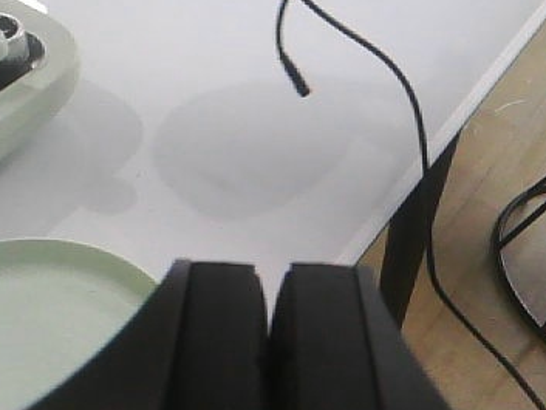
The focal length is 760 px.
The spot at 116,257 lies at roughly 420 millimetres from the camera.
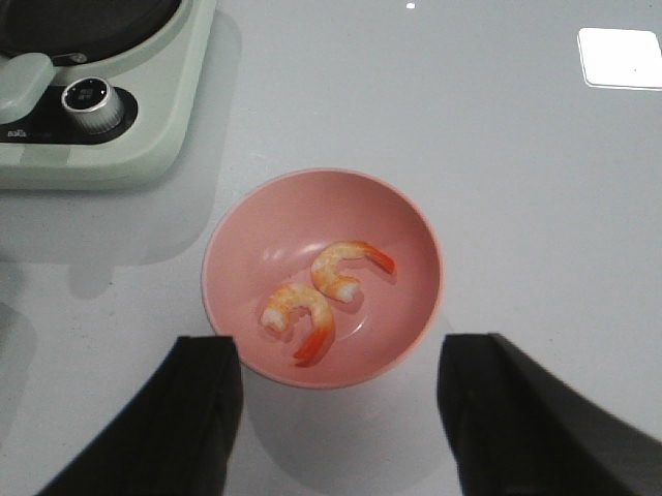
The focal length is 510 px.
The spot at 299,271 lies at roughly 346 millimetres from the camera.
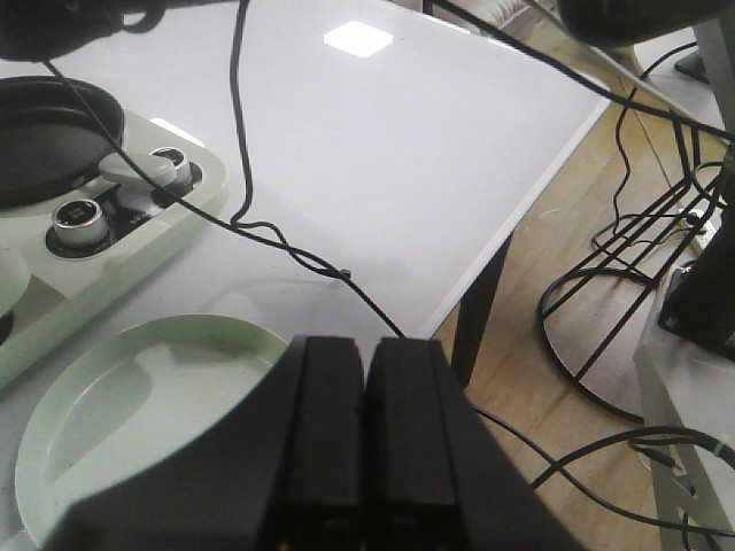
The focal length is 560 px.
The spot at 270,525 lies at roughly 65 millimetres from the camera.
